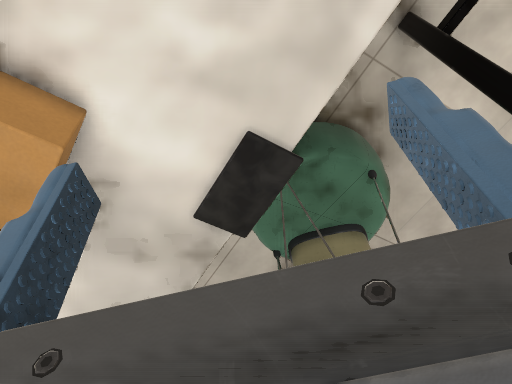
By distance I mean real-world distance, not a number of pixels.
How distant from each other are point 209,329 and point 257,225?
1434mm

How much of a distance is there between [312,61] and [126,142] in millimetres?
284

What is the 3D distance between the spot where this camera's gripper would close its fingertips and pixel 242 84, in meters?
0.434

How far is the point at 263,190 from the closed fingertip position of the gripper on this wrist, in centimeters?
50.9

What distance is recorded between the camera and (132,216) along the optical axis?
682mm

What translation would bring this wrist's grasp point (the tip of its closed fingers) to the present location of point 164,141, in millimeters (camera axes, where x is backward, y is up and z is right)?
(-456, 57, -125)

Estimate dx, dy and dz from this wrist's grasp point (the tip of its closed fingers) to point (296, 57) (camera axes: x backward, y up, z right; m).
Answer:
(-0.398, 0.160, 0.061)

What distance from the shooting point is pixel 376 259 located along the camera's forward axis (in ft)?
0.210

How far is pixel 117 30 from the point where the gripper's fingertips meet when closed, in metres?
0.437

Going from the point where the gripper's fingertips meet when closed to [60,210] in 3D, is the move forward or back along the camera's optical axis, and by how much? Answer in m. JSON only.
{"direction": "back", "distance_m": 0.019}

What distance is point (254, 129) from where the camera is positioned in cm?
60.6

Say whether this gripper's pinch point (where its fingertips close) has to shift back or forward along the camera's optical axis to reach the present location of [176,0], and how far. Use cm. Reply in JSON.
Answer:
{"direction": "forward", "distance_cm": 34.8}

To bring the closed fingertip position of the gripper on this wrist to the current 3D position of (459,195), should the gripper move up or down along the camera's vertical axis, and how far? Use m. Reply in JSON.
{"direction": "down", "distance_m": 0.017}

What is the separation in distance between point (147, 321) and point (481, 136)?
8.8 cm

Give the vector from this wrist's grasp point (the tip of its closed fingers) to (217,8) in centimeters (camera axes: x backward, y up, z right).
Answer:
(-35.7, 20.6, -3.9)

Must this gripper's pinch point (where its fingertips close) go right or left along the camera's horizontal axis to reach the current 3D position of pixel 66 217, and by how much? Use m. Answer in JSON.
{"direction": "left", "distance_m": 0.053}

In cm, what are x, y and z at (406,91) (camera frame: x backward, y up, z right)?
(-13.2, 3.2, 4.7)

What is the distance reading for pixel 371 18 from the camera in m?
0.528

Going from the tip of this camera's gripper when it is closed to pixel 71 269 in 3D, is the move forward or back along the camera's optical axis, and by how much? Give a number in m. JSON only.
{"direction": "back", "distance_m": 0.021}

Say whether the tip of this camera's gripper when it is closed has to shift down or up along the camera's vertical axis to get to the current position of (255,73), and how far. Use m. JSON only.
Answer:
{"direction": "up", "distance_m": 0.141}
